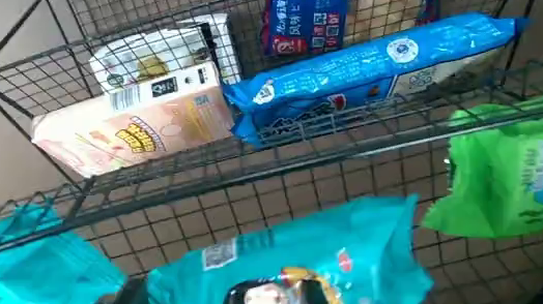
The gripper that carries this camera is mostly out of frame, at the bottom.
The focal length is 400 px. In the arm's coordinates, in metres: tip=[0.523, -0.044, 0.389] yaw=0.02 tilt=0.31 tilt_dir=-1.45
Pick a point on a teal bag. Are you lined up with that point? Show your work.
Teal bag: pixel (279, 301)
Where the gripper would land: (227, 276)
Offset right in the image ≈ 0.021 m
Offset up in the image ≈ -0.005 m
Image right, in the arm's axes = (cos(yaw), sin(yaw)) = (cos(0.02), sin(0.02)) = (1.000, 0.020)
Image up, in the arm's axes = (-sin(yaw), cos(yaw)) = (-0.020, 1.000)
Move = offset right · image right + offset up · image up = 0.021 · (1.000, 0.020) + (-0.005) · (-0.020, 1.000) = (0.021, -0.005) m
Goal = tip + move = (0.523, -0.044) + (0.021, -0.005) = (0.544, -0.049) m
Length of the move = √(0.021² + (-0.005)²) = 0.022 m
Lined up (within 0.02 m)? 0.022 ≥ 0.02, so no
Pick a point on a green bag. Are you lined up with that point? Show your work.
Green bag: pixel (512, 186)
Where the gripper would land: (227, 276)
Offset right in the image ≈ 0.100 m
Offset up in the image ≈ 0.046 m
Image right, in the arm's axes = (cos(yaw), sin(yaw)) = (cos(0.02), sin(0.02)) = (1.000, 0.020)
Image up, in the arm's axes = (-sin(yaw), cos(yaw)) = (-0.020, 1.000)
Move = offset right · image right + offset up · image up = 0.100 · (1.000, 0.020) + 0.046 · (-0.020, 1.000) = (0.099, 0.048) m
Goal = tip + move = (0.523, -0.044) + (0.099, 0.048) = (0.622, 0.004) m
Length of the move = √(0.099² + 0.048²) = 0.110 m
Lined up (within 0.02 m)? 0.110 ≥ 0.02, so no
